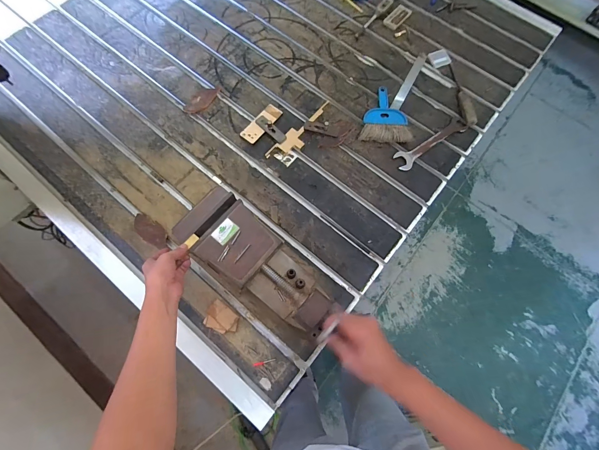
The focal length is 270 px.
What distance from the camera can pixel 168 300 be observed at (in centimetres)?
46.6

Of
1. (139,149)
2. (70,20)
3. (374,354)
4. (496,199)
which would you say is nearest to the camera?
(374,354)

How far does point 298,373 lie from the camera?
0.60m

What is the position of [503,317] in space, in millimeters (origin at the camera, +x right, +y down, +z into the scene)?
(1024, 463, 1377)

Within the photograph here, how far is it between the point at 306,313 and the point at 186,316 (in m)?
0.28

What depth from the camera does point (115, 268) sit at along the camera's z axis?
0.65m

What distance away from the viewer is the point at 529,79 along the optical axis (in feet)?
6.05

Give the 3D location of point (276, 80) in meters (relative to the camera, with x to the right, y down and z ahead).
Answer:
(-0.069, -0.436, 0.827)

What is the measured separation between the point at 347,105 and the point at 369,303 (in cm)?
96.0

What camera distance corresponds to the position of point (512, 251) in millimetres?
1462

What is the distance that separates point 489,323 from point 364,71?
131.4 cm

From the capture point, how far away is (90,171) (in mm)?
724

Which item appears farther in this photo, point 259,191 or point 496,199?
point 496,199

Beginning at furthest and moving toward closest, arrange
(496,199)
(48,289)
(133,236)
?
(496,199), (48,289), (133,236)

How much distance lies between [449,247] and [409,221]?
0.92 m

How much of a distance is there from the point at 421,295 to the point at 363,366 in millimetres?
1125

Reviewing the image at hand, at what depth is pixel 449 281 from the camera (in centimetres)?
141.2

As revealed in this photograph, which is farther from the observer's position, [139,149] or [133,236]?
[139,149]

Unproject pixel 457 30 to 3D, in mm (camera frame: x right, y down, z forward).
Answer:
(521, -639, 903)

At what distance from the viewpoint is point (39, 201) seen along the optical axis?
695mm

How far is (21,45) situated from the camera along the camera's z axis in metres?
0.84

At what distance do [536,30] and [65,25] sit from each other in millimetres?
1526

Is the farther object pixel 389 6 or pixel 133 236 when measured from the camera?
pixel 389 6
